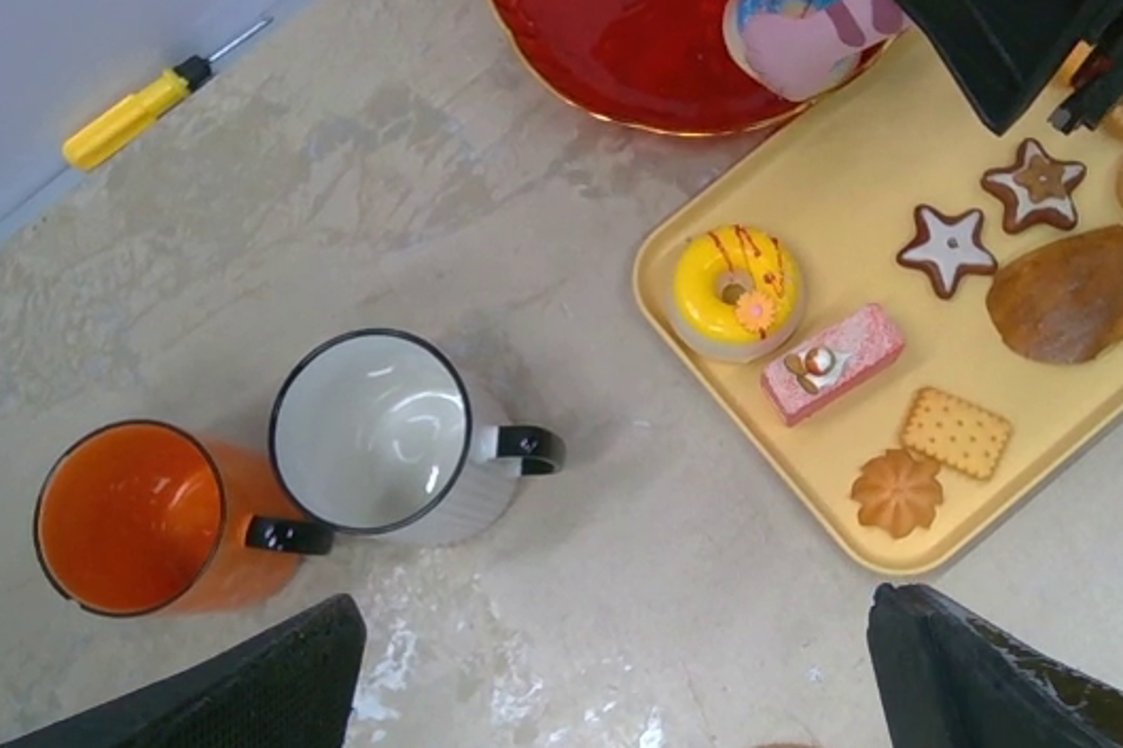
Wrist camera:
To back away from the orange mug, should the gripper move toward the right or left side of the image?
right

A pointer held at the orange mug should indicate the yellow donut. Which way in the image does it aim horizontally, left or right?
right

